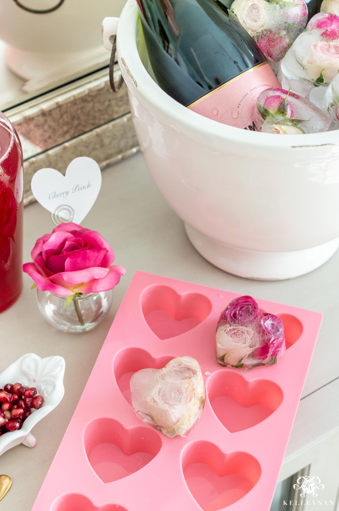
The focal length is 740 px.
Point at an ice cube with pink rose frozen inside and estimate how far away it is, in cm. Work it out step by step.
Position in the image: (289, 113)
Edges: (257, 105), (330, 124)
Span in the image = √((330 − 257)² + (124 − 105)²) = 75 px
Real span ≈ 6.2 cm
Distance = focal length × real span / span in the image = 740 × 6.2 / 75 = 61.2 cm
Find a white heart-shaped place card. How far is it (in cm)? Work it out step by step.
Position in the image: (68, 189)
Edges: (37, 200), (101, 177)
Span in the image = √((101 − 37)² + (200 − 177)²) = 68 px
Real span ≈ 6.4 cm
Distance = focal length × real span / span in the image = 740 × 6.4 / 68 = 69.6 cm
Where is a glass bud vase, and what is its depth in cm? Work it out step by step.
Position in the image: (75, 310)
Edges: (40, 309), (109, 309)
Span in the image = 109 − 40 = 69 px
Real span ≈ 6.6 cm
Distance = focal length × real span / span in the image = 740 × 6.6 / 69 = 70.8 cm
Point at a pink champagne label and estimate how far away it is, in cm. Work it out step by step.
Position in the image: (237, 97)
Edges: (204, 116), (273, 74)
Span in the image = √((273 − 204)² + (116 − 74)²) = 81 px
Real span ≈ 7.0 cm
Distance = focal length × real span / span in the image = 740 × 7.0 / 81 = 64.0 cm
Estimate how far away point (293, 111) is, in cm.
61.8
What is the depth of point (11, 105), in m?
0.761
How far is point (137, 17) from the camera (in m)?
0.674
